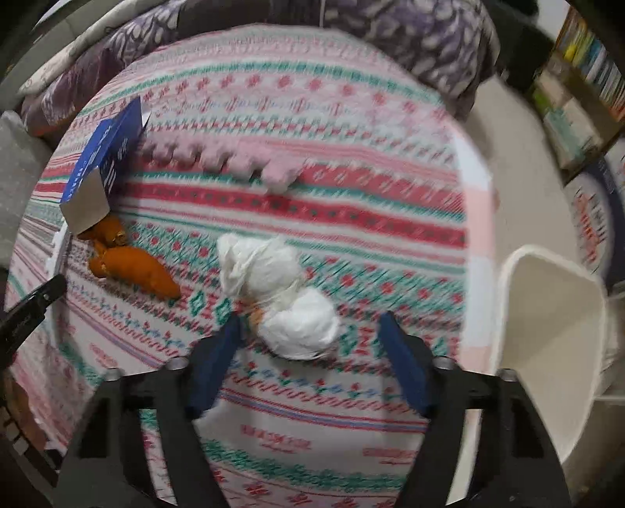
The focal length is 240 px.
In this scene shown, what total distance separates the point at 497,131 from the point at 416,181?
0.690 m

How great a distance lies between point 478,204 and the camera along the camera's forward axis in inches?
5.49

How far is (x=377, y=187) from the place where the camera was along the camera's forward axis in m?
0.143

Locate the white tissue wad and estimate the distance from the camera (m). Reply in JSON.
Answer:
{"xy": [281, 297], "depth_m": 0.100}

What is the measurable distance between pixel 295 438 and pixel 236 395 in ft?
0.135

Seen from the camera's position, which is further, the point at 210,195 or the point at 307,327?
the point at 210,195

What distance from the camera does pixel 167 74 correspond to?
19.2cm

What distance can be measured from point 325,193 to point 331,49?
21.0 centimetres

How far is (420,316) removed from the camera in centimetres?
12.0

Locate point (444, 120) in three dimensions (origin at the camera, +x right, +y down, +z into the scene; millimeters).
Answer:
(118, -121, 168)

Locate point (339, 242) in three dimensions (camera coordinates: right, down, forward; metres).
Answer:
(0.015, -0.007, 0.134)

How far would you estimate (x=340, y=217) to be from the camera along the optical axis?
138 mm

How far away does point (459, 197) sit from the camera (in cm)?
14.0

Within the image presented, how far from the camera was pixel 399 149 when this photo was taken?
15.2cm

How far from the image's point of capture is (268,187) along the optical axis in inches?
5.38

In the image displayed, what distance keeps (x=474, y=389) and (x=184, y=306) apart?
15.0 cm

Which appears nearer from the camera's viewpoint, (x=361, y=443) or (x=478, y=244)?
(x=361, y=443)

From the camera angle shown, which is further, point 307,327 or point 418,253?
point 418,253
